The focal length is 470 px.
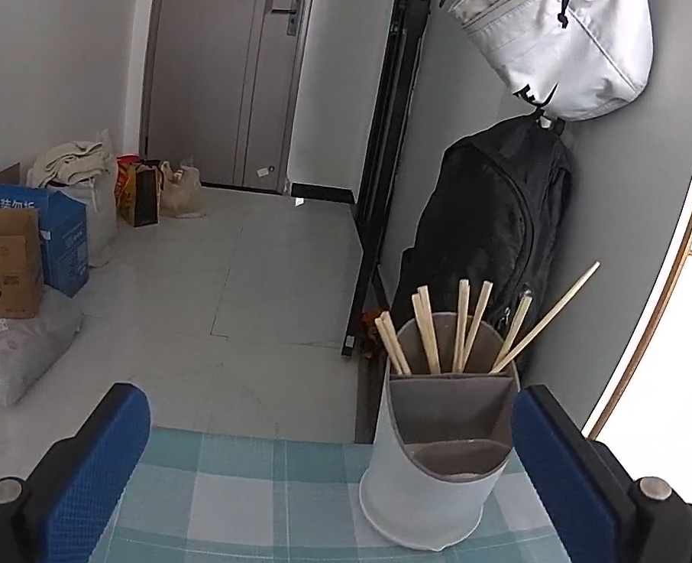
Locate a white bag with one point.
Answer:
[566, 11]

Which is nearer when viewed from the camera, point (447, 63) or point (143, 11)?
point (447, 63)

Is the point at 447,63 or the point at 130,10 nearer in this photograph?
the point at 447,63

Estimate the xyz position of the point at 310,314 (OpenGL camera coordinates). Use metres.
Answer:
(-0.112, -0.103, -1.490)

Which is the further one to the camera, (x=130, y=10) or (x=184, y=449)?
(x=130, y=10)

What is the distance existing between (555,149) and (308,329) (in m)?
0.99

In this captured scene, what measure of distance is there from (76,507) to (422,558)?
0.36 metres

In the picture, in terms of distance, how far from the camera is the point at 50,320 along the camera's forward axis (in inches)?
40.02

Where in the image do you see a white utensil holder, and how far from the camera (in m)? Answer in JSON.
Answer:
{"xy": [432, 470], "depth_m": 0.325}

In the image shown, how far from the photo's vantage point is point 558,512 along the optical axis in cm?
8.1

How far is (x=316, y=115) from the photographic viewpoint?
2413 millimetres

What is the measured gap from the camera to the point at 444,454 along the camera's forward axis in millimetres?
329

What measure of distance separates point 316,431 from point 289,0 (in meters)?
2.11

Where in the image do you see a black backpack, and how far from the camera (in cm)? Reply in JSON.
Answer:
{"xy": [489, 218], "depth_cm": 54.0}

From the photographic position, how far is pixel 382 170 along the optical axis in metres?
1.07

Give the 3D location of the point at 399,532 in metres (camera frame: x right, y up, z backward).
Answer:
(0.046, -0.206, -0.347)

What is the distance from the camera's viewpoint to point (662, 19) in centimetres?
37.2

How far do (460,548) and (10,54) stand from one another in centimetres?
161.7

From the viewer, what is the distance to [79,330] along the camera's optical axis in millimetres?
1161

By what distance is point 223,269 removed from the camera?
65.24 inches

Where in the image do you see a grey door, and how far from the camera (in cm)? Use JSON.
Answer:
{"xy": [245, 19], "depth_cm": 214.9}
